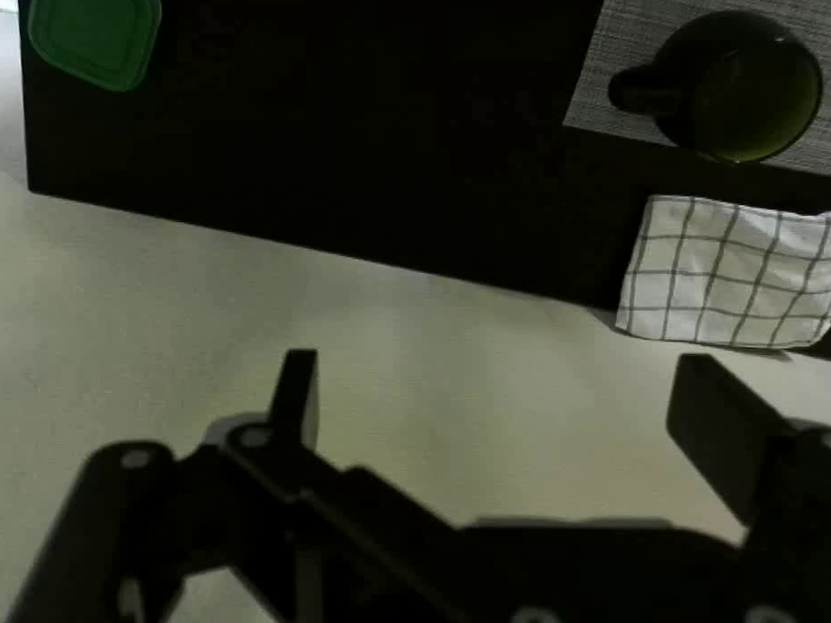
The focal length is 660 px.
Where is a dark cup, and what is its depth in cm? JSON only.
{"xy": [729, 84], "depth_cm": 47.7}
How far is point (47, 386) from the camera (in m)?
0.427
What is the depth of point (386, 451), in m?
0.436
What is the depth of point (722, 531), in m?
0.440
